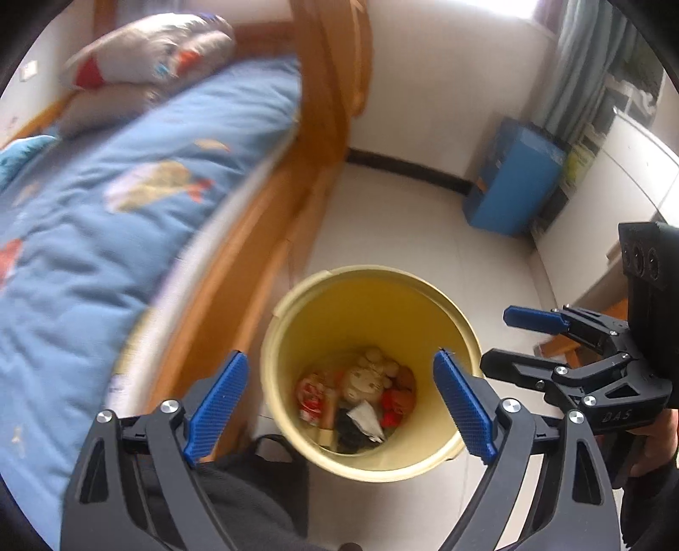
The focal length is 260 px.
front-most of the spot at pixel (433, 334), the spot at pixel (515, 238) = The spot at pixel (433, 334).
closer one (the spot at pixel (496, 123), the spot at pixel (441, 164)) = The spot at pixel (496, 123).
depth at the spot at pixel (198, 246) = 9.5 inches.
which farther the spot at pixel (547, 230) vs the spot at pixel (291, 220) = The spot at pixel (547, 230).
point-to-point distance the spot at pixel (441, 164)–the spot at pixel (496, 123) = 12.7 inches.
